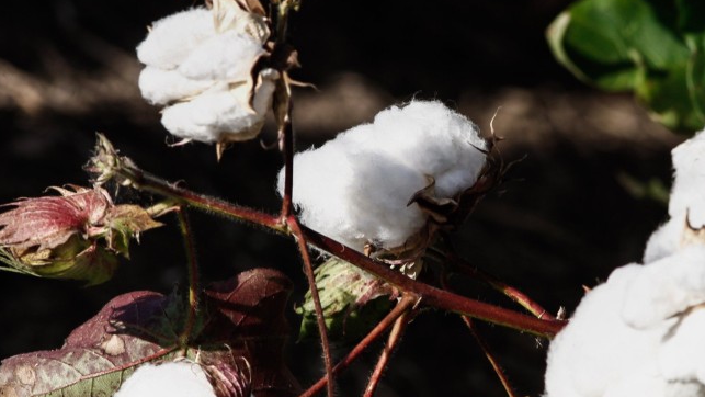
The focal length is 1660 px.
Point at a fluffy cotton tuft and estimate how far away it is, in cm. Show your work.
Position in the image: (386, 173)
Edge pixels: (300, 213), (478, 132)
Span in the image = √((478 - 300)² + (213 - 132)²) = 196 px
Real span ≈ 5.6 cm
Depth = focal length · real span / span in the image = 1660 · 5.6 / 196 = 47.4 cm
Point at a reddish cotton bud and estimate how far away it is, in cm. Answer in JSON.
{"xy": [61, 234], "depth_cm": 43.4}
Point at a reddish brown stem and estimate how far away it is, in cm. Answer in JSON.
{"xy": [325, 341], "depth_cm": 43.3}
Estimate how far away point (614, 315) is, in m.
0.42
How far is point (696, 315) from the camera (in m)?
0.40
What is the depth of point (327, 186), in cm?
47.4
